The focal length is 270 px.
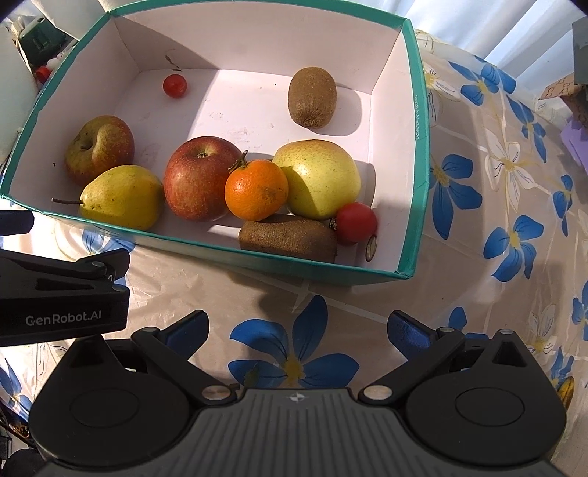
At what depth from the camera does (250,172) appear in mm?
157

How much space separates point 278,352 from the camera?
208 millimetres

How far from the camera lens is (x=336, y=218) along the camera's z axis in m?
0.190

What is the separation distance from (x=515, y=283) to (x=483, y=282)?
5.3 cm

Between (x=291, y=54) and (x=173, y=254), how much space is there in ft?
0.703

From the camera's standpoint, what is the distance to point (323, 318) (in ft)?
0.703

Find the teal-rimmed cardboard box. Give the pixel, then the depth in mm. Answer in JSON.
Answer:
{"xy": [419, 147], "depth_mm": 132}

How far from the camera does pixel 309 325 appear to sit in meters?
0.213

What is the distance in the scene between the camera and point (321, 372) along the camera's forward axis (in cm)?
20.7

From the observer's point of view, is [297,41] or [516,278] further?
[516,278]

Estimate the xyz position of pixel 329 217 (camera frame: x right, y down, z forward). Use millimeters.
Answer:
(23, -21, 193)

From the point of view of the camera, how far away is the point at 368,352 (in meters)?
0.211

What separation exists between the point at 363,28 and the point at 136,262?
0.279m

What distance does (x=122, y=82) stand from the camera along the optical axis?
0.726 ft

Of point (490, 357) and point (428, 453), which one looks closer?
point (428, 453)

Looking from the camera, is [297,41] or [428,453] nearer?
[428,453]

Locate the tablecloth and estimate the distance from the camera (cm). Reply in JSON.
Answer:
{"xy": [496, 206], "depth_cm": 24.1}

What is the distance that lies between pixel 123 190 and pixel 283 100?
6.75 inches

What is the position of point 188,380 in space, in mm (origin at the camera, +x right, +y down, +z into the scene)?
(-27, 33, 59)
